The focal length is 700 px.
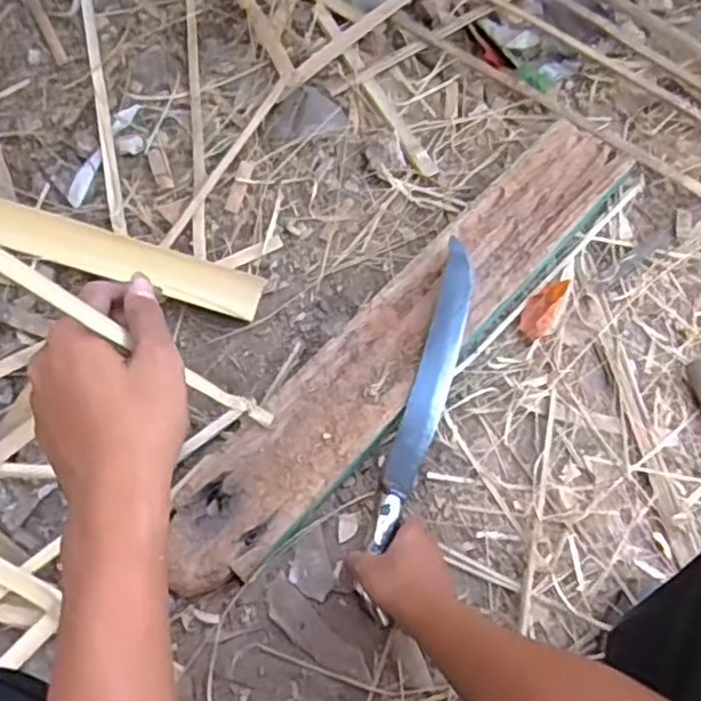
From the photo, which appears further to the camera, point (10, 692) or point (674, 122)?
point (674, 122)

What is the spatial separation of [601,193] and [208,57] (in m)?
0.56

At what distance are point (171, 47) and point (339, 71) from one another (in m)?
0.24

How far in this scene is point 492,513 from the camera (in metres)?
0.73

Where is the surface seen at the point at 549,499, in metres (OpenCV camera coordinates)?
(0.205, 0.154, 0.722)

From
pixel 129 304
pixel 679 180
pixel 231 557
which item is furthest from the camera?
pixel 679 180

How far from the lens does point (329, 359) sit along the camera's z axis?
2.472 ft

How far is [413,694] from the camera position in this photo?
0.66m

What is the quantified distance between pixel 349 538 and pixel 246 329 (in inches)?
10.43

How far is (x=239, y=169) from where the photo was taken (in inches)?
34.32

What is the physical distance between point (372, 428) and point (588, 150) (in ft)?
1.45

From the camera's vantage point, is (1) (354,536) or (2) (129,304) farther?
(1) (354,536)

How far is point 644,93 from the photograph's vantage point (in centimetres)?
91.2

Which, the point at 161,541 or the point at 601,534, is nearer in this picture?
the point at 161,541

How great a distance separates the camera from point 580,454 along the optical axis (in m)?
0.75

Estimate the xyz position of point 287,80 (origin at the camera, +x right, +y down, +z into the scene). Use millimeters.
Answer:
(-83, -353, 916)

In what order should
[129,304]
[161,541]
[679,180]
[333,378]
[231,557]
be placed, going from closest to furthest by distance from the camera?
1. [161,541]
2. [129,304]
3. [231,557]
4. [333,378]
5. [679,180]

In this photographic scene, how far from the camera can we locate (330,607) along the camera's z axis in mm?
687

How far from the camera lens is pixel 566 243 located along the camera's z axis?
2.760ft

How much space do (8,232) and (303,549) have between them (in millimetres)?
477

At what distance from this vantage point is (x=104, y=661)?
0.929 feet

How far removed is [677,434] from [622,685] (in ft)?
1.47

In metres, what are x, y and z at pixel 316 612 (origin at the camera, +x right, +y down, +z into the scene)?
(-0.033, 0.256, 0.685)
